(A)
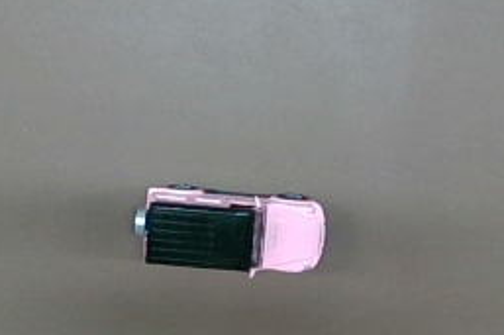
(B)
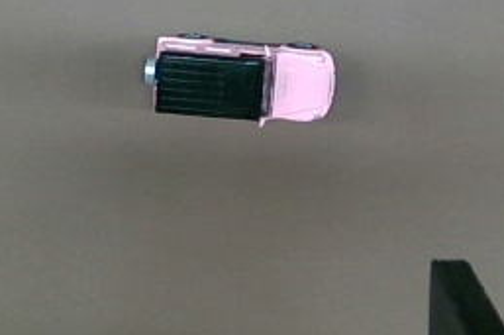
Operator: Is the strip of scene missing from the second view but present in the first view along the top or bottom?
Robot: Top.
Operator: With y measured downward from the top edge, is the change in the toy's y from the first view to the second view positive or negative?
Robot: Negative.
